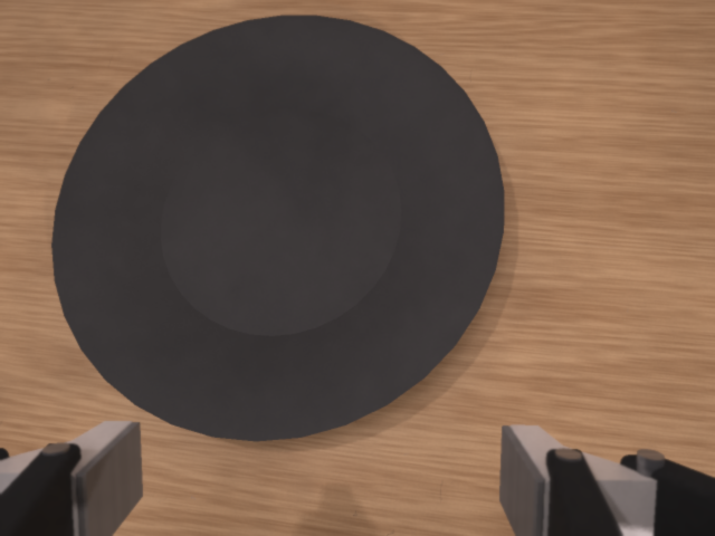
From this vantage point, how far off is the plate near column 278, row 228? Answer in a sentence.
Seen from the camera, the plate near column 278, row 228 lies at a depth of 22.5 cm.
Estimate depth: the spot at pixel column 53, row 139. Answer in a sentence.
The spot at pixel column 53, row 139 appears at a camera distance of 25.5 cm.
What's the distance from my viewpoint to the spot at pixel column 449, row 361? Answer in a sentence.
The camera is separated from the spot at pixel column 449, row 361 by 20.6 cm.
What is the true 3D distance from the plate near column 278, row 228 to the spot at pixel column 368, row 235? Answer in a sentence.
In the real scene, the plate near column 278, row 228 and the spot at pixel column 368, row 235 are separated by 3.8 cm, point to point.
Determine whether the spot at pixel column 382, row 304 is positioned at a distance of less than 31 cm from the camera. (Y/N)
Y
